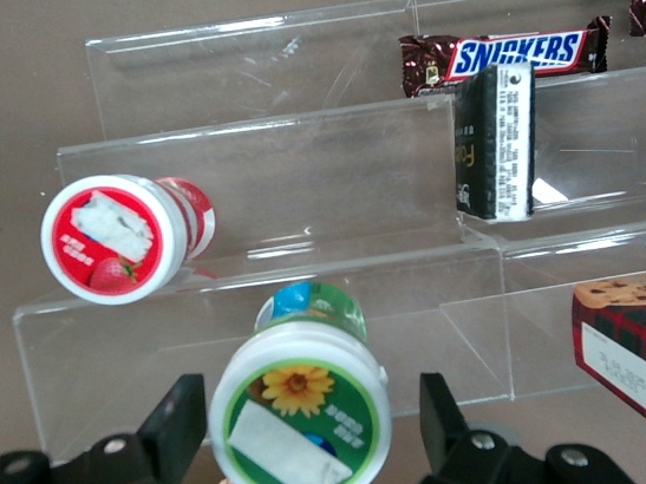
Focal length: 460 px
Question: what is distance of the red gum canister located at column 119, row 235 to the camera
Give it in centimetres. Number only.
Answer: 18.9

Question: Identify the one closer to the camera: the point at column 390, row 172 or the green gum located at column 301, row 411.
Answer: green gum located at column 301, row 411

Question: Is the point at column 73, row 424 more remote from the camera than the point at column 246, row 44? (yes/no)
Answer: No.

